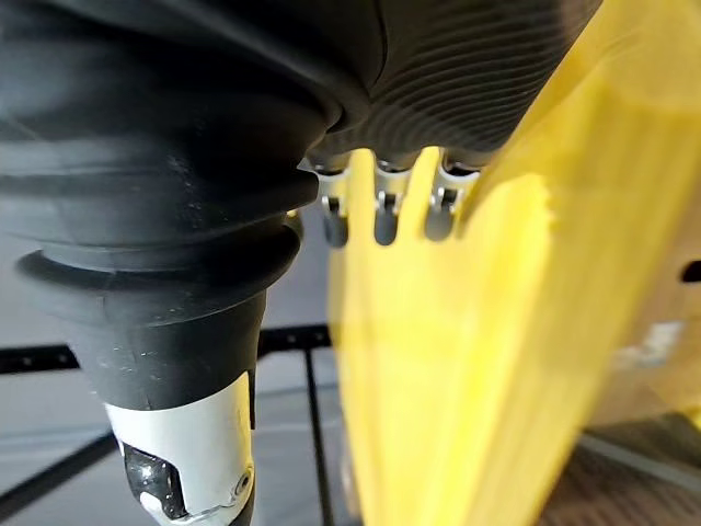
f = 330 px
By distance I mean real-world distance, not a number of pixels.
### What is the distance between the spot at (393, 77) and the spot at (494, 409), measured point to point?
About 0.144 m.

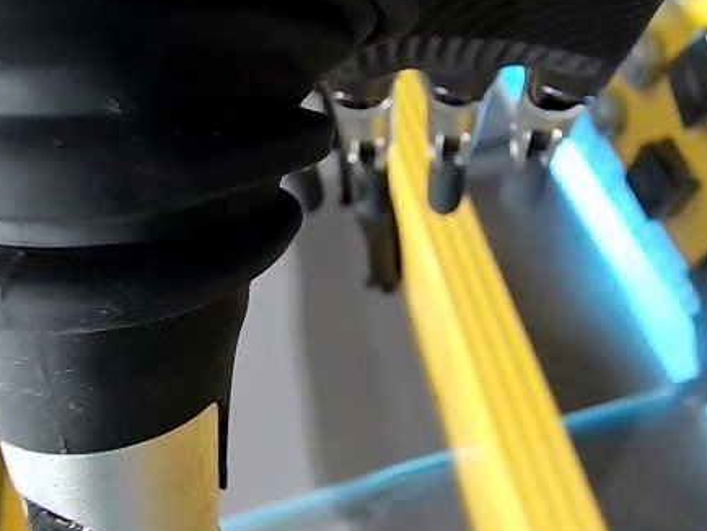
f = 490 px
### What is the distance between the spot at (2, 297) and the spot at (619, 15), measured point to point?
About 0.099 m.

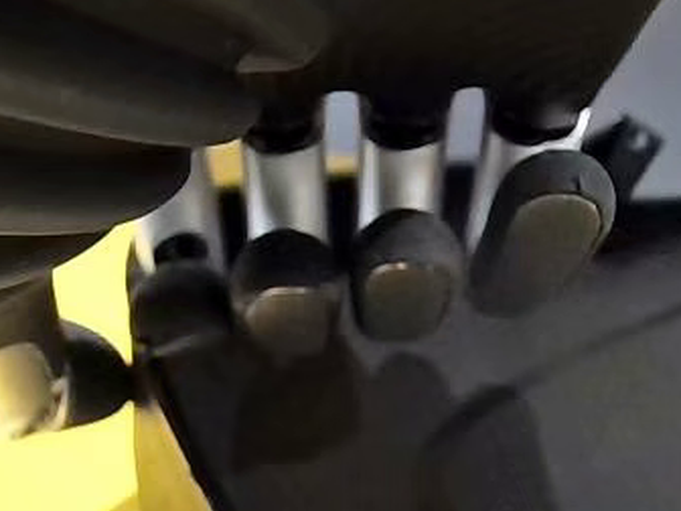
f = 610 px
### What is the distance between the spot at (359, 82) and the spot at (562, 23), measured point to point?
About 0.026 m.

